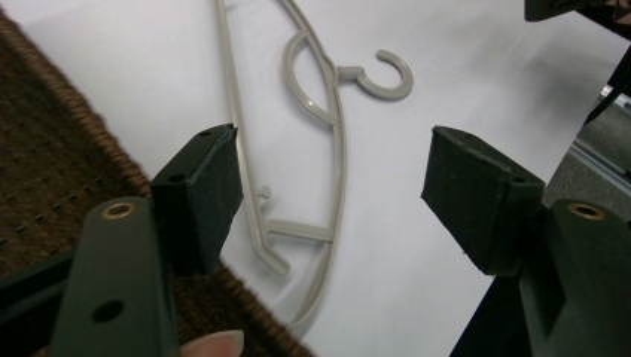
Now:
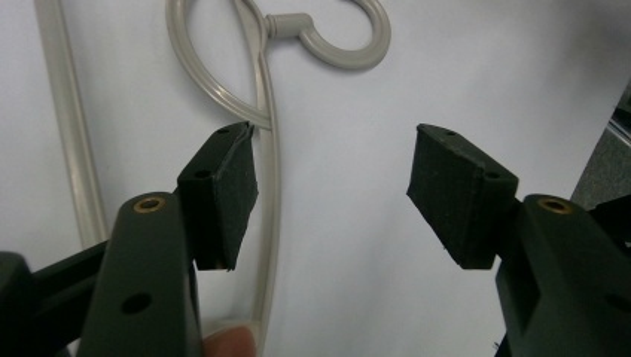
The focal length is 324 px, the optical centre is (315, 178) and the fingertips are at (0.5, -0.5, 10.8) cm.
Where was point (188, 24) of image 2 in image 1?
[293, 68]
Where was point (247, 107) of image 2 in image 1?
[326, 113]
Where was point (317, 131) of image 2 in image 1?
[368, 132]
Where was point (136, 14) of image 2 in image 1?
[264, 63]
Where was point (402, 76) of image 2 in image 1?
[421, 105]
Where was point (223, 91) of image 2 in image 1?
[312, 103]
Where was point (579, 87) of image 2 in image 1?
[549, 122]
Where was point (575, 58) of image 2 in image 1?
[546, 102]
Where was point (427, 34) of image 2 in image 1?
[438, 82]
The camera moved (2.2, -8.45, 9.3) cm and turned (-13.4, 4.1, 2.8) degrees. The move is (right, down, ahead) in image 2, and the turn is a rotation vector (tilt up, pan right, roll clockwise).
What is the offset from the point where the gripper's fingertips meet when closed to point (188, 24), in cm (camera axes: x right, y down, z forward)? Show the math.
Match in image 1: (293, 68)
Lens distortion: small
Without the rotation = (293, 68) rotated by (13.4, -4.1, -2.8) degrees = (257, -25)
Parallax in x = 257 - 188 = 69 px
Pixels from centre = 257 - 315 = -58 px
Depth = (focal length * move right - pixels from centre * move ahead) / parallax = (324 * 2.2 - (-58) * 9.3) / 69 = (712.8 - (-539.4)) / 69 = 1252.2 / 69 = 18.1 cm
Right of the camera = (x - centre x) * depth / focal length = (188 - 315) * 18.1 / 324 = -7.1 cm
Down from the camera = (y - centre y) * depth / focal length = (24 - 178) * 18.1 / 324 = -8.6 cm
From the fingertips = (right, down, depth) - fingertips = (-7.1, -8.6, 18.1) - (0.5, -0.5, 10.8) = (-7.6, -8.1, 7.3) cm
Between the fingers? no
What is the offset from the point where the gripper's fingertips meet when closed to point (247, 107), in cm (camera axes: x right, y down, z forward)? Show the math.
Match in image 1: (326, 113)
Lens distortion: small
Without the rotation = (326, 113) rotated by (13.4, -4.1, -2.8) degrees = (297, 29)
Parallax in y = 29 - 107 = -78 px
Pixels from centre = 29 - 178 = -149 px
Depth = (focal length * move down - pixels from centre * move ahead) / parallax = (324 * (-8.45) - (-149) * 9.3) / (-78) = (-2737.8 - (-1385.7)) / (-78) = -1352.1 / (-78) = 17.3 cm
Right of the camera = (x - centre x) * depth / focal length = (247 - 315) * 17.3 / 324 = -3.6 cm
Down from the camera = (y - centre y) * depth / focal length = (107 - 178) * 17.3 / 324 = -3.8 cm
From the fingertips = (right, down, depth) - fingertips = (-3.6, -3.8, 17.3) - (0.5, -0.5, 10.8) = (-4.1, -3.3, 6.5) cm
Between the fingers? no
